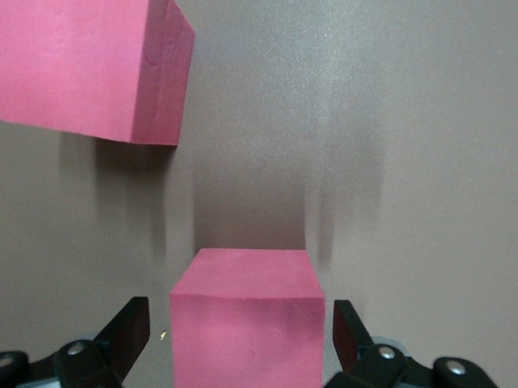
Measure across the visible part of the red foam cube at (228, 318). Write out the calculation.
Actual size: about 5.9 cm
Edge pixels: (171, 318), (324, 318)
Size in pixels = 324 - 171 = 153 px
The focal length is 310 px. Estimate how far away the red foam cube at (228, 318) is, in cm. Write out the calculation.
Depth = focal length * actual size / size in pixels = 310 * 5.9 / 153 = 12.0 cm
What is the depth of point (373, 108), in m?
0.166
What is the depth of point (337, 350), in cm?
14.1
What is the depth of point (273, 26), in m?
0.161
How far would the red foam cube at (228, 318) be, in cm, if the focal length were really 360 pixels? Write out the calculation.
Depth = focal length * actual size / size in pixels = 360 * 5.9 / 153 = 13.9 cm
